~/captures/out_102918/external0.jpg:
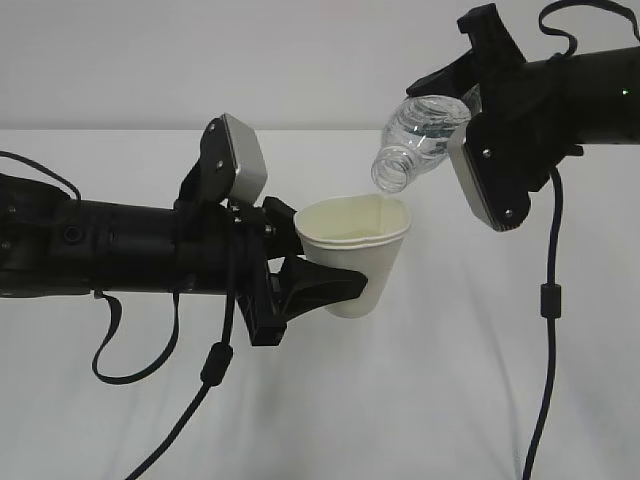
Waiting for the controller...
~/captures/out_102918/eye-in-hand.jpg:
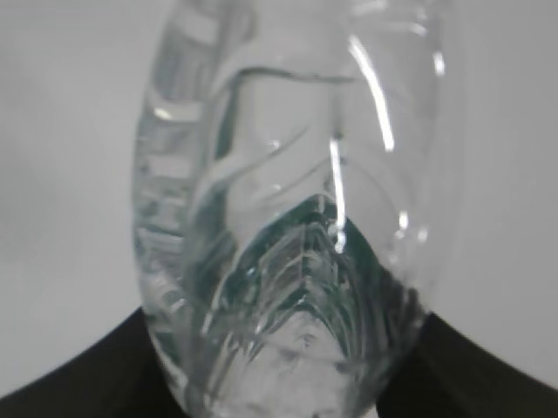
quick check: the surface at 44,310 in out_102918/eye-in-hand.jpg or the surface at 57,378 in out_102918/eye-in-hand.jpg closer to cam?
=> surface at 57,378 in out_102918/eye-in-hand.jpg
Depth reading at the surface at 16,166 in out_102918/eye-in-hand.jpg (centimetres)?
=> 29.6
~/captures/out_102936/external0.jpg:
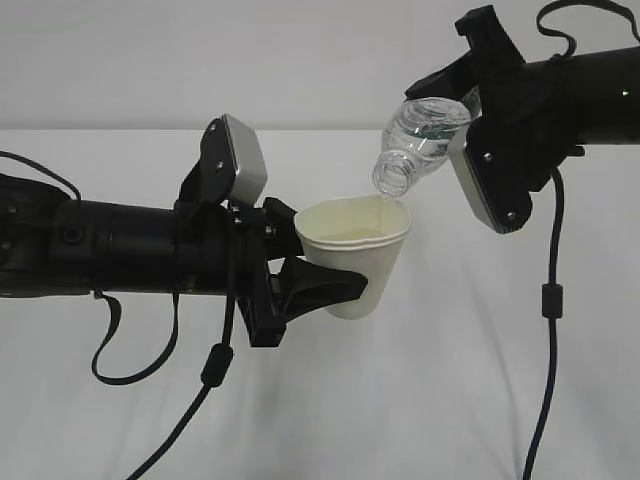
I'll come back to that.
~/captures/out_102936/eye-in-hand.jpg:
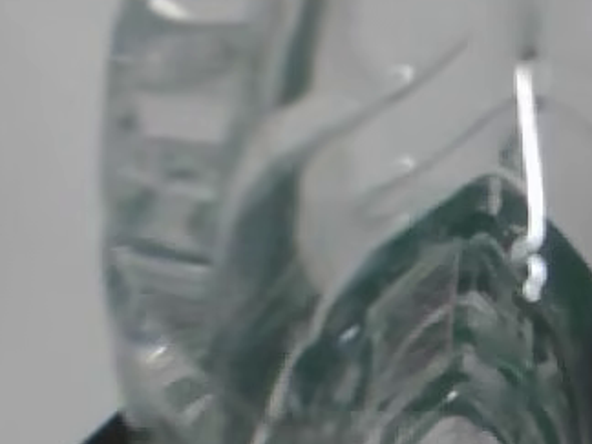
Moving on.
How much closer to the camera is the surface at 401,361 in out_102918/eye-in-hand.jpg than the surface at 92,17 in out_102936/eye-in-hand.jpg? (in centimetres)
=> 30.2
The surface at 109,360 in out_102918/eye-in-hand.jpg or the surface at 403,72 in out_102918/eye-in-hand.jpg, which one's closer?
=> surface at 109,360 in out_102918/eye-in-hand.jpg
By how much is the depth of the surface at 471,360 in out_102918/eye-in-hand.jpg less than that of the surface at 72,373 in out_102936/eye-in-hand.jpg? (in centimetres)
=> 40.9
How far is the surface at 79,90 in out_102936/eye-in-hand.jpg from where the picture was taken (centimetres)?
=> 40.1
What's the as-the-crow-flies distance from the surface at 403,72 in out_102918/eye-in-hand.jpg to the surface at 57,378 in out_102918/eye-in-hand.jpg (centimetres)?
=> 33.7
